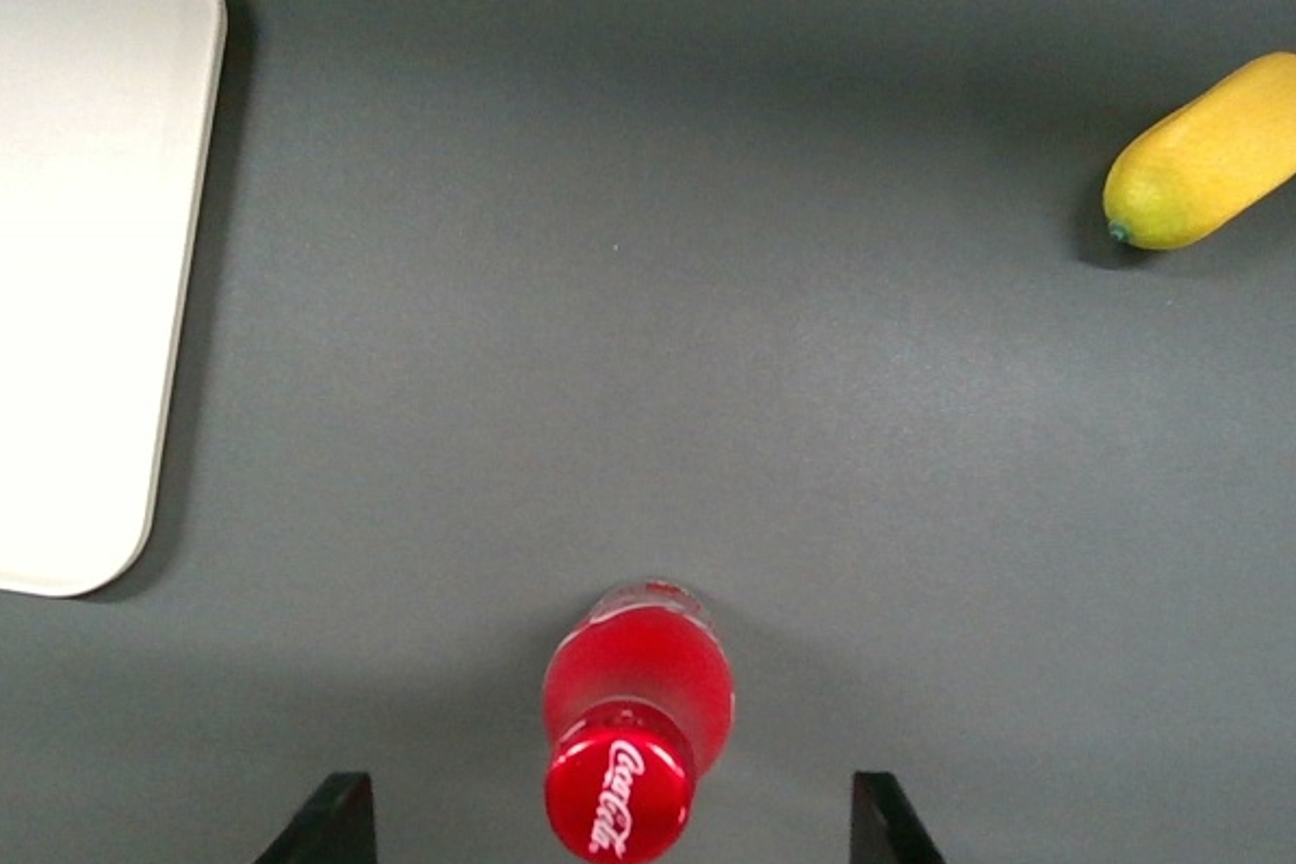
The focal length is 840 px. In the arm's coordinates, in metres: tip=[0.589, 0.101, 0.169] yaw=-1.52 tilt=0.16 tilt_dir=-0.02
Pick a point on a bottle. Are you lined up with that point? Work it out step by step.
Bottle: pixel (627, 748)
Going straight down, the gripper lands at: (604, 789)
Gap right in the picture ≈ 0.004 m
Gap up in the picture ≈ 0.009 m
Picture right, in the arm's axes = (cos(yaw), sin(yaw)) = (cos(-1.52), sin(-1.52)) = (0.051, -0.999)
Picture up, in the arm's axes = (-sin(yaw), cos(yaw)) = (0.999, 0.051)
Move = gap right × picture right + gap up × picture up = 0.004 × (0.051, -0.999) + 0.009 × (0.999, 0.051) = (0.009, -0.004) m
New position = tip + move = (0.589, 0.101) + (0.009, -0.004) = (0.598, 0.097) m
Length of the move = √(0.009² + (-0.004)²) = 0.010 m
Lined up (within 0.02 m)? 0.010 < 0.02, so yes
